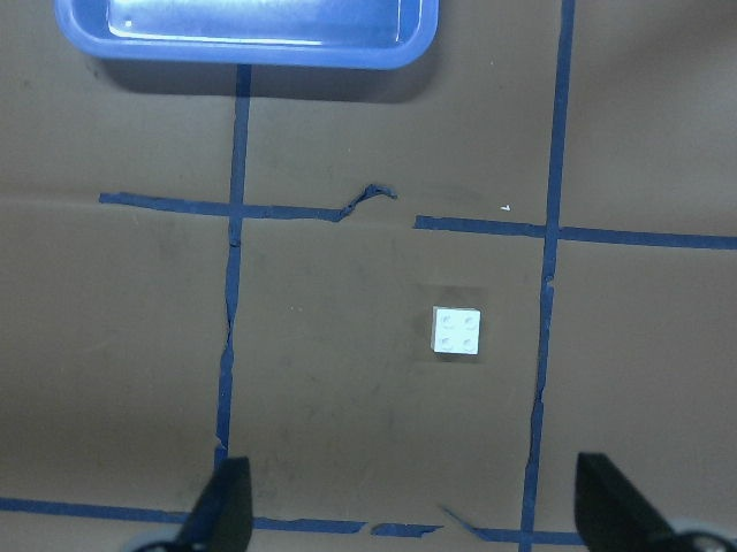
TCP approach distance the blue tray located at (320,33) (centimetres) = 26.1
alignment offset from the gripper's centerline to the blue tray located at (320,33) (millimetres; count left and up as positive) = (50, 210)
